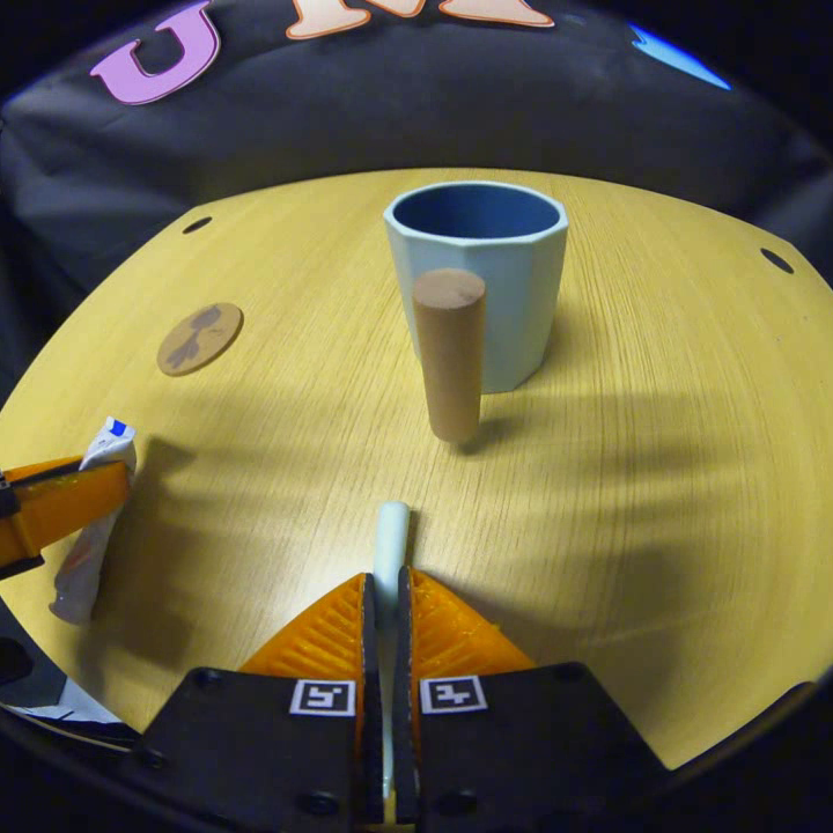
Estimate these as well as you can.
the wooden peg handle at (449,347) broader than 3.5 cm Answer: No.
Depth-wise, which is further back, the light blue cup at (521,301) or the tube at (88,543)? Answer: tube
Judging from the image, how far is the tube at (88,543) from the pale toothbrush at (391,535) in cm? Leave out the unit. Answer: 17.7
